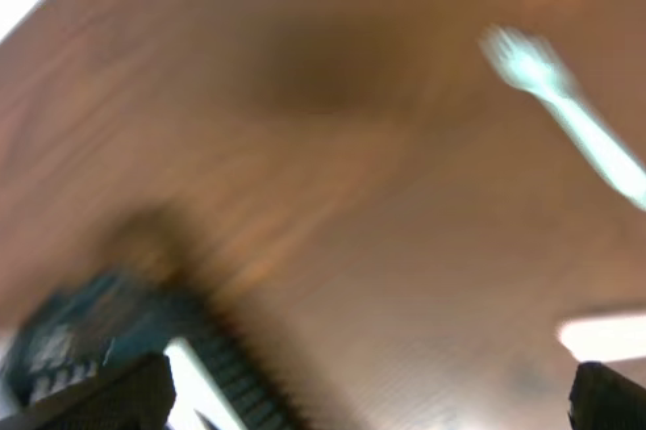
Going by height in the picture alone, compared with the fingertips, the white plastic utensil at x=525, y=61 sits higher.
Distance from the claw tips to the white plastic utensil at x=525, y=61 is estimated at 32.0 centimeters.
